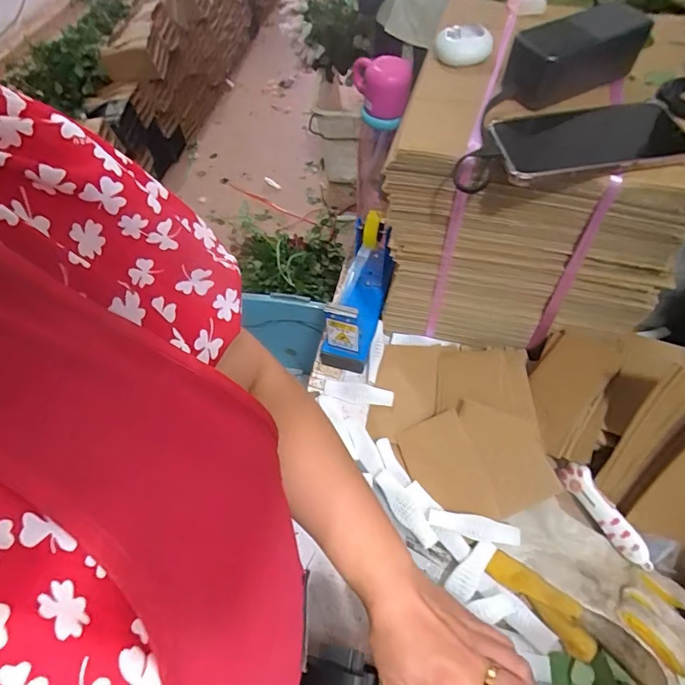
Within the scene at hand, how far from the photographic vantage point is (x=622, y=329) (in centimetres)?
55.1

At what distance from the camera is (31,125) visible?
17.8 centimetres

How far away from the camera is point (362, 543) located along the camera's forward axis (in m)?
0.36

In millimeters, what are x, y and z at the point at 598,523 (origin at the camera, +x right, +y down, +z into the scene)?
(272, 192, 493)

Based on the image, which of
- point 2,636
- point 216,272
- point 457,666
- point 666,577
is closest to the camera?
point 2,636

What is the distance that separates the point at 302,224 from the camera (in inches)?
95.62

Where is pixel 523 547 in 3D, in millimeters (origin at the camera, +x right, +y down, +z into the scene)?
(192, 217, 491)

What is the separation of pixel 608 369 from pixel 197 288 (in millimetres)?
443

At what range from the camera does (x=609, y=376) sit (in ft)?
1.63

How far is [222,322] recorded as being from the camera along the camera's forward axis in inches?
10.47

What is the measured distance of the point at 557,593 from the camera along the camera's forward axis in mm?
445

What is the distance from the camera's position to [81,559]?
0.509ft

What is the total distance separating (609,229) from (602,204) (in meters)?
0.03

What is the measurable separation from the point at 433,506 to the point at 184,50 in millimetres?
2680

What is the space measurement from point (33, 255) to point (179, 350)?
0.226 feet

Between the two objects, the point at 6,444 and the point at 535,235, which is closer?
the point at 6,444

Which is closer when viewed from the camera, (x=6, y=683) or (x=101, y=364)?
(x=6, y=683)

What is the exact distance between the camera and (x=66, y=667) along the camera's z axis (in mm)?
140

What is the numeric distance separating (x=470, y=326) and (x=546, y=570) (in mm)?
298

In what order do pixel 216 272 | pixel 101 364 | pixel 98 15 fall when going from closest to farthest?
pixel 101 364
pixel 216 272
pixel 98 15

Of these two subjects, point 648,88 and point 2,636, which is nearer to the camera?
point 2,636

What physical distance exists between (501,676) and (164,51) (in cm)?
254.6

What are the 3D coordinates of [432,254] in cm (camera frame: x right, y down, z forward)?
(10.4, -10.2, 53.6)
